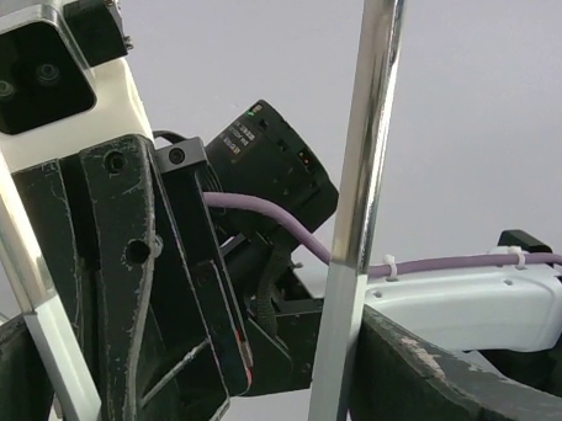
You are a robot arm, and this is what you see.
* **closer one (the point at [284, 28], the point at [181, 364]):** The point at [181, 364].
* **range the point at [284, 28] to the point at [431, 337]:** 42.0 centimeters.
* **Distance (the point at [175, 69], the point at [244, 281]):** 42.8 centimeters.
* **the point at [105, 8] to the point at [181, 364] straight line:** 12.4 centimeters.
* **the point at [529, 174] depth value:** 70.6 centimeters.
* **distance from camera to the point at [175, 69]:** 63.7 centimeters.
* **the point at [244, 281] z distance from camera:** 27.8 centimeters.
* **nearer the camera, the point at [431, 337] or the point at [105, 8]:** The point at [105, 8].
